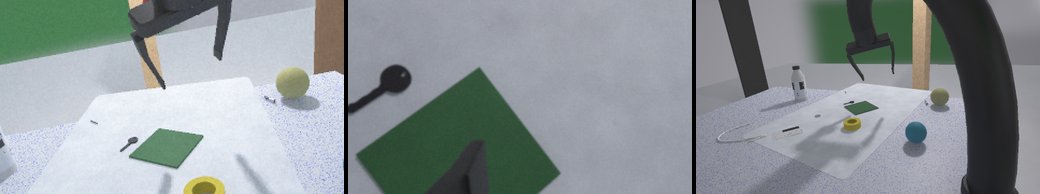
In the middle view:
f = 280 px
How far is the key from the end of the gripper fingers? Tell me briefly. Answer: About 17.7 centimeters straight-line.
How far is the tile from the end of the gripper fingers? Tell me briefly. Answer: About 14.5 centimeters straight-line.
